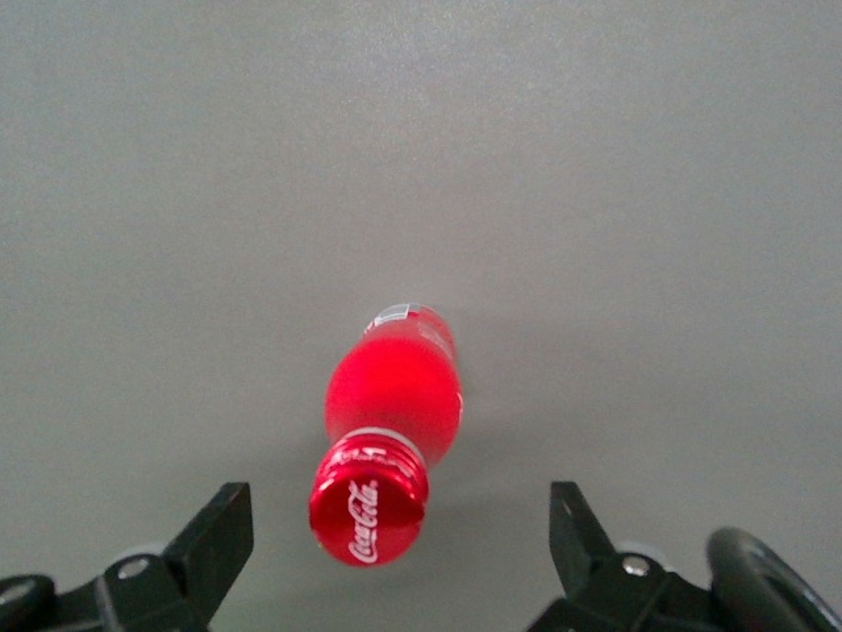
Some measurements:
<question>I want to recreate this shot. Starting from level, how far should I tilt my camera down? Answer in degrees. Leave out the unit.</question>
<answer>82</answer>
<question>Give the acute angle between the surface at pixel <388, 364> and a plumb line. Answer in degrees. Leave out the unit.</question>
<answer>16</answer>
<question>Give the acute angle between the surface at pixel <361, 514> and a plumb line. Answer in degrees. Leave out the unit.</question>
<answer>90</answer>
